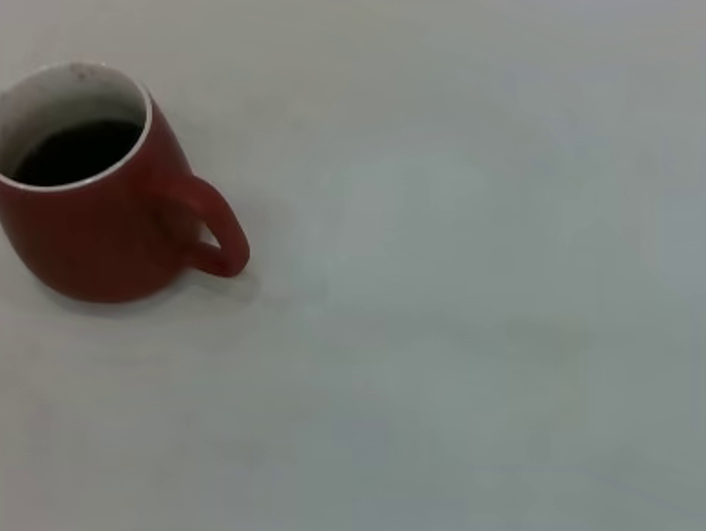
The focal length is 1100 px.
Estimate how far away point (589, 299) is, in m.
0.58
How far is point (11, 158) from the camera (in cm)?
52.8
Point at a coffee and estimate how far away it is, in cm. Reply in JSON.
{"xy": [75, 154], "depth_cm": 54.4}
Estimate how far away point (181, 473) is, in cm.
52.6
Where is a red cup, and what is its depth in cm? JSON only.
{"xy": [107, 238], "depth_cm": 52.3}
